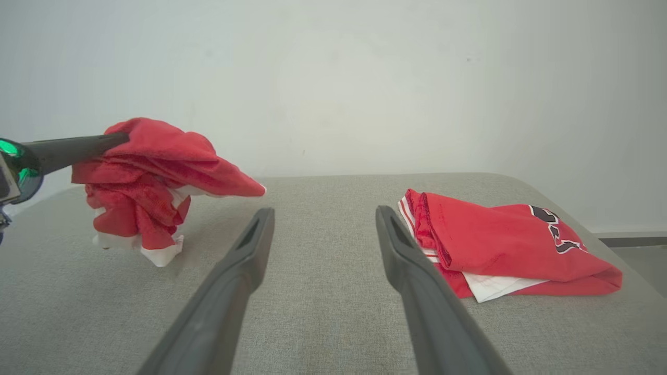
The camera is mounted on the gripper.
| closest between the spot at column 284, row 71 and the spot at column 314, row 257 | the spot at column 314, row 257 |
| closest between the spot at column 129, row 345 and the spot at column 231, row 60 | the spot at column 129, row 345 |
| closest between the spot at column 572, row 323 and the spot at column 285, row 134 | the spot at column 572, row 323 |
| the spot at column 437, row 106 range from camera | 0.583 m |
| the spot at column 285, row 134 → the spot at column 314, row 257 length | 0.419 m |
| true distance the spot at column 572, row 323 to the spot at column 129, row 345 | 0.434 m |
